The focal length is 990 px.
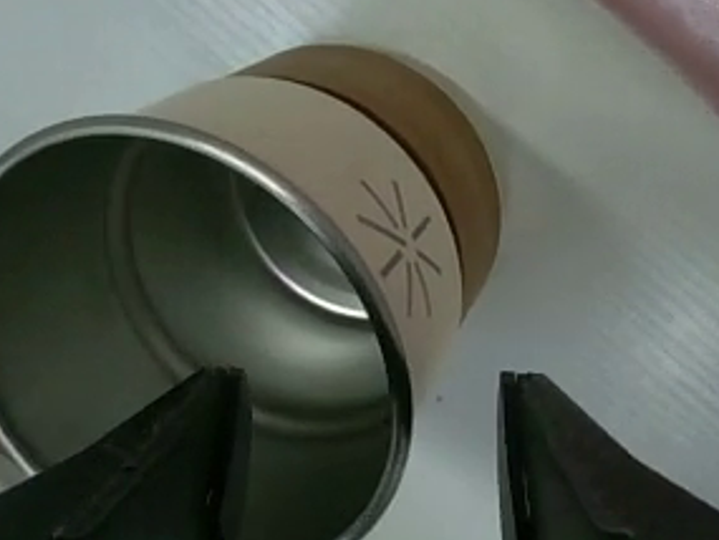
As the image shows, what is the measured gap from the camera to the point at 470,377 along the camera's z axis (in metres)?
0.230

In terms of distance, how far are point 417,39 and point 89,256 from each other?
0.254 ft

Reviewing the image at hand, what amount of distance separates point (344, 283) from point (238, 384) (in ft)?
0.241

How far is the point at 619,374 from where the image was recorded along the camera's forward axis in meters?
0.215

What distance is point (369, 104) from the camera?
6.91 inches

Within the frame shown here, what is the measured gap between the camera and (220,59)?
22.0cm

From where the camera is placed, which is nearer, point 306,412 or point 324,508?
point 324,508

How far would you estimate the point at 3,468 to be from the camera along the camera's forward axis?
11.77 inches

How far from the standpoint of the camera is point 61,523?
89 mm

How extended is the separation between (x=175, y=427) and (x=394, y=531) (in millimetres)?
151

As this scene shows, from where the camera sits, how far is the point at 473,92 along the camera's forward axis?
0.661ft

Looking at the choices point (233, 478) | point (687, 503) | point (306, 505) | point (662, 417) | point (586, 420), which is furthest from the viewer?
point (662, 417)

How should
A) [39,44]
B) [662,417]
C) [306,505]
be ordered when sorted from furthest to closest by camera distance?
[39,44] > [662,417] > [306,505]

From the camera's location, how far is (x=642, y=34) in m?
0.180

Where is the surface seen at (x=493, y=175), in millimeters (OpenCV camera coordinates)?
(28, -20, 206)

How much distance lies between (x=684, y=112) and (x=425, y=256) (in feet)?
0.216

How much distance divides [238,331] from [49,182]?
0.191ft

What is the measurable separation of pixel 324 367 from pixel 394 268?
6.3 centimetres

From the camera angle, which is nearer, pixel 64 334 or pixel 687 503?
pixel 687 503

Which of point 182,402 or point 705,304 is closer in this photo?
point 182,402

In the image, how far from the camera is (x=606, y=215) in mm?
201

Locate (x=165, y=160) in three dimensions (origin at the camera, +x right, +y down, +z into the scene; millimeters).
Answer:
(-37, -21, 194)

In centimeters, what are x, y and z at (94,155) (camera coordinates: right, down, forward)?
(-4.5, -1.9, 17.0)
